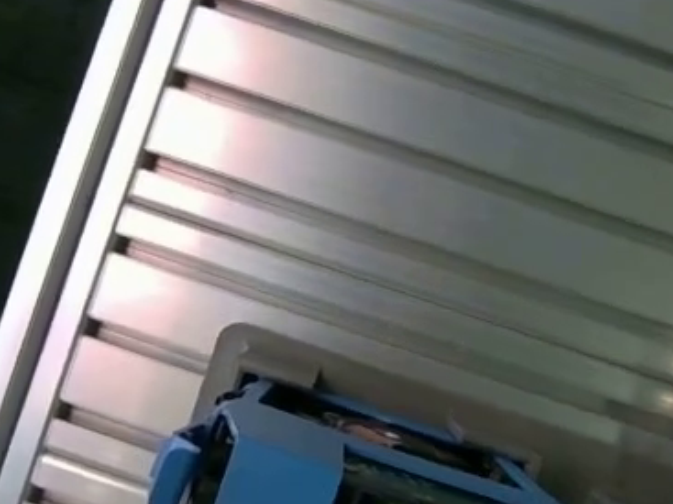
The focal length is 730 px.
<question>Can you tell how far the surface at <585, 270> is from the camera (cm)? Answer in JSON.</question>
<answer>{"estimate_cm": 32.4}</answer>
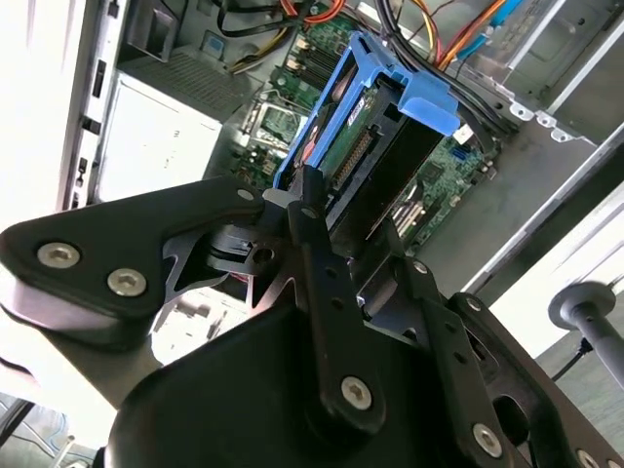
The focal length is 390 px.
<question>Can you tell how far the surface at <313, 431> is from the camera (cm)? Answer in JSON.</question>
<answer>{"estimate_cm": 6.2}</answer>
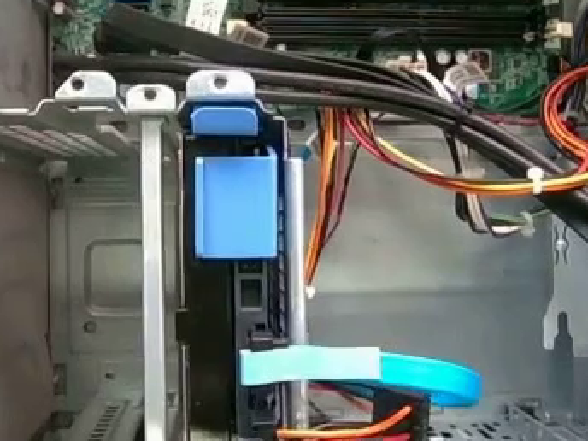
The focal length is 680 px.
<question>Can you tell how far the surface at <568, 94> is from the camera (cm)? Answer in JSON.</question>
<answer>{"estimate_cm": 31.9}</answer>
